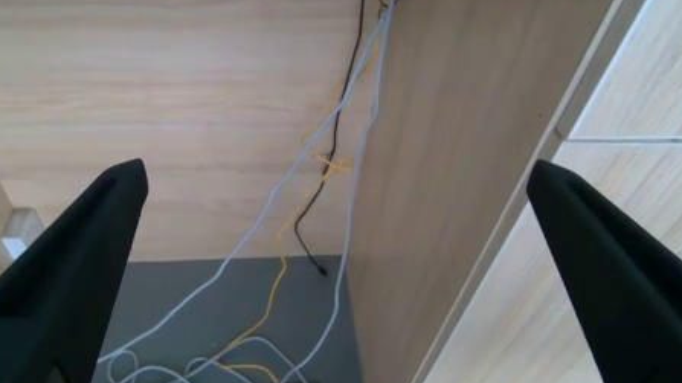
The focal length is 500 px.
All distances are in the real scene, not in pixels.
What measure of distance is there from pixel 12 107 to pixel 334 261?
737 millimetres

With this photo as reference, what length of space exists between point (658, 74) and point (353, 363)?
2.880 feet

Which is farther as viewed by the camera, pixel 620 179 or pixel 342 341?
pixel 342 341

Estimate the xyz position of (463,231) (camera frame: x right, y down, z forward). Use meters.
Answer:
(0.133, 0.044, 0.570)

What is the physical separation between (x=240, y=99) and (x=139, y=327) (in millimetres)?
550

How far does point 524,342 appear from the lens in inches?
24.74

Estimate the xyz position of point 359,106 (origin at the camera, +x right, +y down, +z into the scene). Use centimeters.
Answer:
(3.3, -15.2, 93.2)

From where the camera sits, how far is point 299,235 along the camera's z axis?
1.182m

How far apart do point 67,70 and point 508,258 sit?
73.8 cm

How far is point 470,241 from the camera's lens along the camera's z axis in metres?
0.553

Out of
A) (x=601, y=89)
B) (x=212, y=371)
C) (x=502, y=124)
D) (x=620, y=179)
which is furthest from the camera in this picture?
(x=212, y=371)

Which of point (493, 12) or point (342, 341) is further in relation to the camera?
point (342, 341)

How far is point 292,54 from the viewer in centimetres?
85.5

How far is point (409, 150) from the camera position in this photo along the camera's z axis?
2.431 feet

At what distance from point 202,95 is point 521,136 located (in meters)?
0.603

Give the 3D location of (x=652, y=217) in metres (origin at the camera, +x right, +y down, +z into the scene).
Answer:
(0.268, 0.023, 0.463)

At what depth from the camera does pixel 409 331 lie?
763 mm

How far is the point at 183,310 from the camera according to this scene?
1114mm

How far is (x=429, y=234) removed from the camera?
2.214ft

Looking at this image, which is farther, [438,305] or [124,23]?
[124,23]

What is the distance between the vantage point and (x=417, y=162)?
712mm

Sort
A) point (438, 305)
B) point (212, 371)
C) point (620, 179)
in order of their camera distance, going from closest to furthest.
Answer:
point (620, 179) < point (438, 305) < point (212, 371)

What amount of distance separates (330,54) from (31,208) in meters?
0.697
